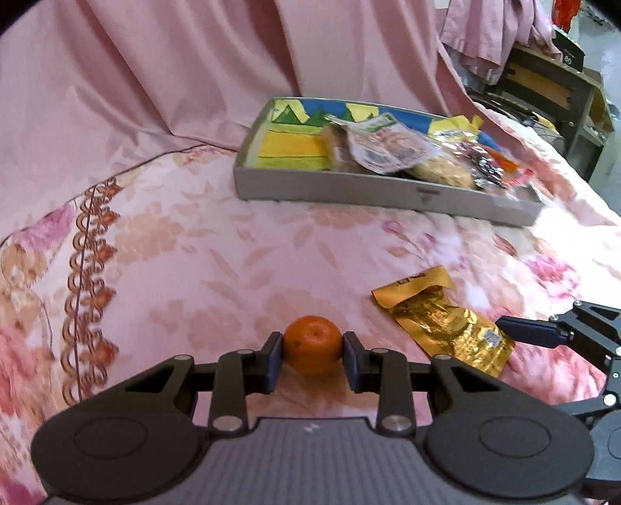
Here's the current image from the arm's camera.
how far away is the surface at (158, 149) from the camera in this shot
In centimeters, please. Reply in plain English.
The estimated depth of the surface at (158, 149) from the camera is 32.2 cm.
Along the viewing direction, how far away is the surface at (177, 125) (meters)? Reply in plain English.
The camera sees the surface at (177, 125) at a depth of 0.356 m.
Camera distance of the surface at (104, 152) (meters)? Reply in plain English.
Along the camera's viewing axis, the surface at (104, 152) is 0.300 m out.
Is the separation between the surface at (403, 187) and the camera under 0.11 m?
no
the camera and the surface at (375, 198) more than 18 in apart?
no
